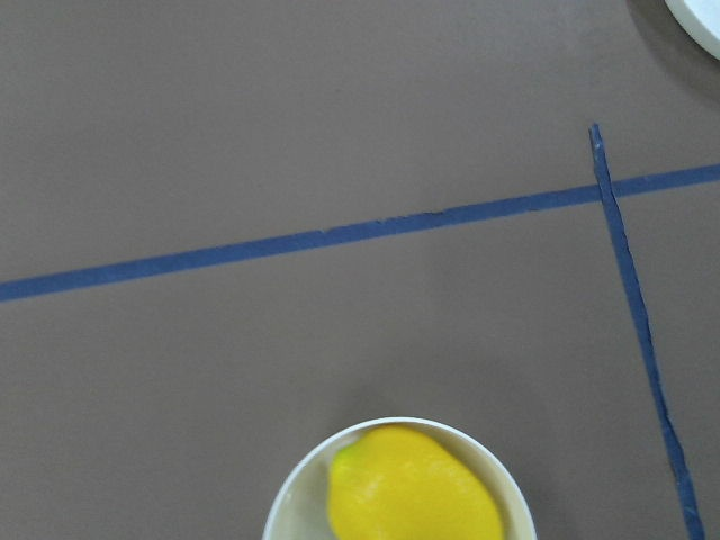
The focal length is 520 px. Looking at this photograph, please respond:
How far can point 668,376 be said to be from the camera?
0.29 meters

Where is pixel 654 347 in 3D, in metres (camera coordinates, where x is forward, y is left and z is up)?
(0.291, -0.163, -0.041)

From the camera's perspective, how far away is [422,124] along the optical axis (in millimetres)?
299

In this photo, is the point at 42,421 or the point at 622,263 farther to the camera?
the point at 622,263

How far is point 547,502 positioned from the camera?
0.903 feet

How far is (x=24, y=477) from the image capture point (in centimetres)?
26.0

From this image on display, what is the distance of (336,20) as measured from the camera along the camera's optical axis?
30.4 cm

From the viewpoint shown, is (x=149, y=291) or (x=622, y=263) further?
(x=622, y=263)

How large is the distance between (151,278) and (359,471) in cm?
14.6

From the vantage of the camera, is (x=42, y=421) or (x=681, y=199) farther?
(x=681, y=199)

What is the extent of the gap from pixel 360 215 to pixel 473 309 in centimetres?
8.1

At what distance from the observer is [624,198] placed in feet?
0.99

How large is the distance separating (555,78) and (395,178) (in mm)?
115

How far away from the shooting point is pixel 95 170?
0.926 feet

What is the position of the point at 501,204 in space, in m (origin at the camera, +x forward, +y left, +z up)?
(0.296, -0.079, 0.039)

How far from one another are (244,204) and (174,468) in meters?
0.14

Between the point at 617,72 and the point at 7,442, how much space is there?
0.39 m

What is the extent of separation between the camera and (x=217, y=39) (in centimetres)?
29.7

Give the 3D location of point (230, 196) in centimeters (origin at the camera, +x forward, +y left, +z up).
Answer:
(28.6, 7.1, 4.2)

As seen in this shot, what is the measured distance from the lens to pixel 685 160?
12.14 inches

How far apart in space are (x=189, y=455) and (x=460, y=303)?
0.16 meters
